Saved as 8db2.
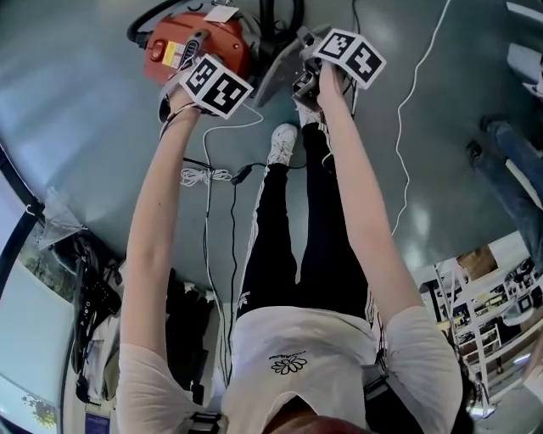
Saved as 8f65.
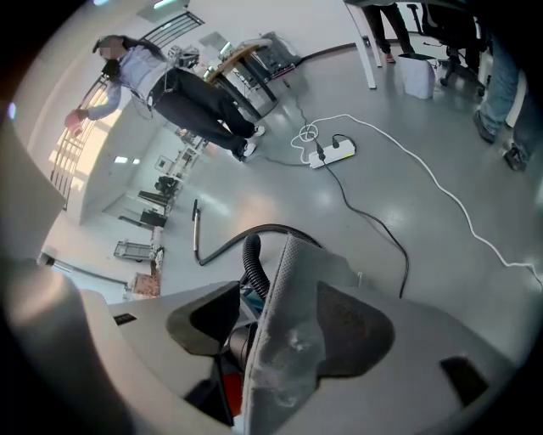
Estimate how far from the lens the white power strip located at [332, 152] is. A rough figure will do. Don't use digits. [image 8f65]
Five hundred thirty-four millimetres.
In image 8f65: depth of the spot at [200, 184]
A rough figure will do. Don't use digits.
One thousand seven hundred nine millimetres.
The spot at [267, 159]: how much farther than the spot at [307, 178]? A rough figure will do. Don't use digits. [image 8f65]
Two hundred sixty-six millimetres.
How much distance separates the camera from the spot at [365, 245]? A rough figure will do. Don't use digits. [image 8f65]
Three hundred seventy-six millimetres.
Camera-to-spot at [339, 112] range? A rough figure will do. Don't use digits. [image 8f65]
Six hundred forty-five millimetres.
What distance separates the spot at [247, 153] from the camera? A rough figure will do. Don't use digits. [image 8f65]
One thousand sixty-seven millimetres.
